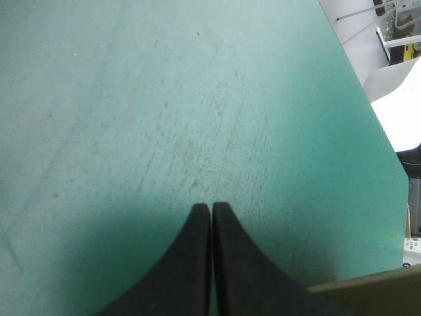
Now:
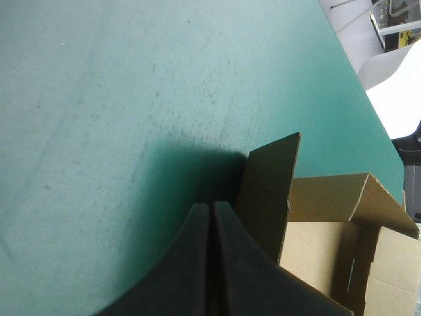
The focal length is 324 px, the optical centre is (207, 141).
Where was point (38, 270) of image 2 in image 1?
[44, 279]
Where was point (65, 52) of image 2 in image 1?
[77, 62]
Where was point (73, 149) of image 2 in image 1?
[82, 158]
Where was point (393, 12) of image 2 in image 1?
[398, 25]
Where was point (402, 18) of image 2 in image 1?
[408, 31]
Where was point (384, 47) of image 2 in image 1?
[389, 60]
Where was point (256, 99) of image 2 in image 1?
[262, 111]
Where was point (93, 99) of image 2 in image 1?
[103, 108]
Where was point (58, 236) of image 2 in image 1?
[65, 244]
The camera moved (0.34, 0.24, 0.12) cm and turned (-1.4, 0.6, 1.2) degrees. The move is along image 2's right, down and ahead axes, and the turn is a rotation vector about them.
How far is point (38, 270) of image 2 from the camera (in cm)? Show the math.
Match in image 1: (44, 279)
Lens distortion: small
With the camera's turn undone = (44, 279) rotated by (1.4, -0.6, -1.2) degrees = (44, 274)
Shift in x = 44 - 38 = 6 px, too small to triangulate
Depth: about 20.2 cm
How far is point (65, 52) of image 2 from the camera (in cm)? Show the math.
Match in image 1: (77, 62)
Lens distortion: small
With the camera's turn undone = (77, 62) rotated by (1.4, -0.6, -1.2) degrees = (70, 56)
Shift in x = 70 - 65 = 5 px, too small to triangulate
Depth: about 21.8 cm
